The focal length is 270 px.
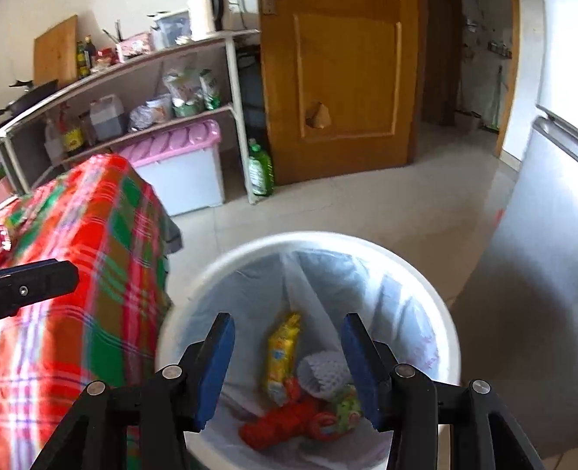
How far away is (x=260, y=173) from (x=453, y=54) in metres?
2.328

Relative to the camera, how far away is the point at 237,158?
141.7cm

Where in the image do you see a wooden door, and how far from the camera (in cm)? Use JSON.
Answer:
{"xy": [344, 66], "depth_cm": 98.1}

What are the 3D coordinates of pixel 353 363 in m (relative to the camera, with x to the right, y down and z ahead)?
(0.025, 0.049, 0.093)

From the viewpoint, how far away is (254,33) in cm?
70.9

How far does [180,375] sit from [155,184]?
3.572 feet

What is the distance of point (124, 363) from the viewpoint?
194mm

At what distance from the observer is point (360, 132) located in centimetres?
120.6

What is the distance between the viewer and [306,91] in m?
1.020

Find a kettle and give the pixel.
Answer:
[205, 5]

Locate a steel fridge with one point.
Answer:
[557,310]

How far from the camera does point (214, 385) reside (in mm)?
78

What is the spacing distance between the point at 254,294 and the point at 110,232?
0.195 m

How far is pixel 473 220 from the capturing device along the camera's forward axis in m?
1.062

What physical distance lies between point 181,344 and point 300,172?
1.131 meters

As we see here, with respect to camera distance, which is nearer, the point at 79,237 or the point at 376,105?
the point at 79,237

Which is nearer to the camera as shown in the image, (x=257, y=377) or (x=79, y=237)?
(x=79, y=237)

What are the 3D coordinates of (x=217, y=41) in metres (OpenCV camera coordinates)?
(-0.244, -0.684, 0.737)

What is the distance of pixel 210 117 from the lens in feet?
3.897

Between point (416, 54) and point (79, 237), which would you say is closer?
point (79, 237)
